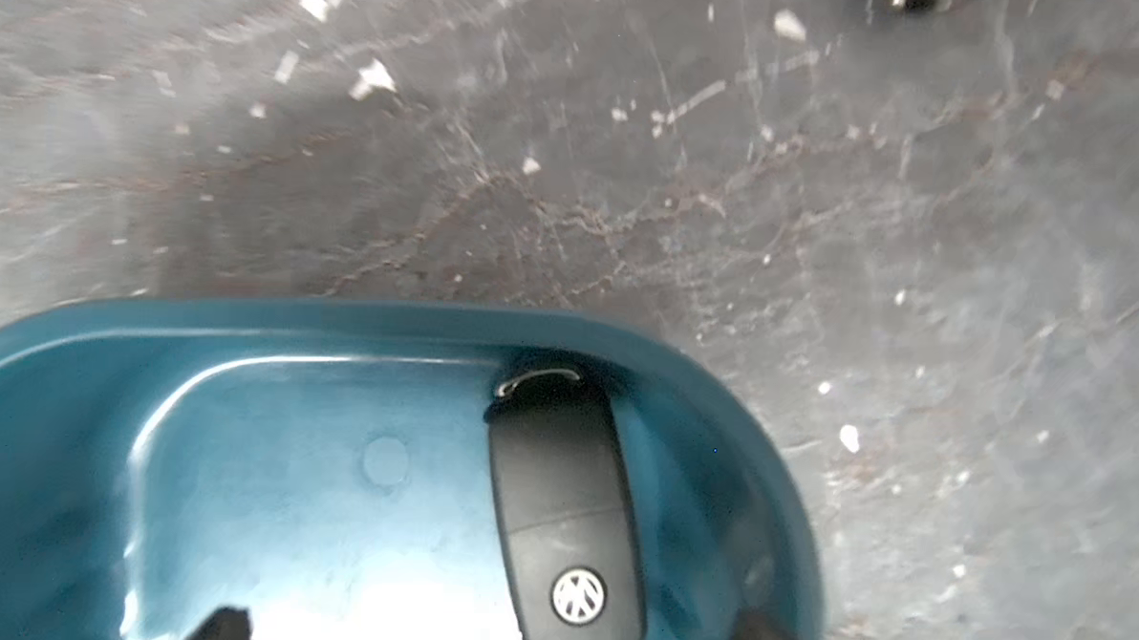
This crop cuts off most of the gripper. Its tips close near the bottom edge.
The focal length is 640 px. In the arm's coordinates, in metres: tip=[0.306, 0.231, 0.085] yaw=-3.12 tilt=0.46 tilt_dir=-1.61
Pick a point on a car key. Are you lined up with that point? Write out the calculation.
Car key: pixel (568, 530)
Where the gripper would land: (498, 501)
Gap right in the image ≈ 0.016 m
Gap up in the image ≈ -0.006 m
Image right, in the arm's axes = (cos(yaw), sin(yaw)) = (cos(-3.12), sin(-3.12)) = (-1.000, -0.022)
Image up, in the arm's axes = (-sin(yaw), cos(yaw)) = (0.022, -1.000)
Move = gap right × image right + gap up × image up = 0.016 × (-1.000, -0.022) + (-0.006) × (0.022, -1.000) = (-0.016, 0.006) m
New position = tip + move = (0.306, 0.231) + (-0.016, 0.006) = (0.290, 0.237) m
Distance to move = √((-0.016)² + 0.006²) = 0.017 m
Lined up (within 0.02 m)? 0.017 < 0.02, so yes
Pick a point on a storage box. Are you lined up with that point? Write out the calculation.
Storage box: pixel (311, 490)
Where the gripper would land: (498, 501)
Gap right in the image ≈ -0.048 m
Gap up in the image ≈ -0.003 m
Image right, in the arm's axes = (cos(yaw), sin(yaw)) = (cos(-3.12), sin(-3.12)) = (-1.000, -0.022)
Image up, in the arm's axes = (-sin(yaw), cos(yaw)) = (0.022, -1.000)
Move = gap right × image right + gap up × image up = -0.048 × (-1.000, -0.022) + (-0.003) × (0.022, -1.000) = (0.048, 0.004) m
New position = tip + move = (0.306, 0.231) + (0.048, 0.004) = (0.354, 0.235) m
Distance to move = √(0.048² + 0.004²) = 0.048 m
Lined up (within 0.02 m)? 0.048 ≥ 0.02, so no
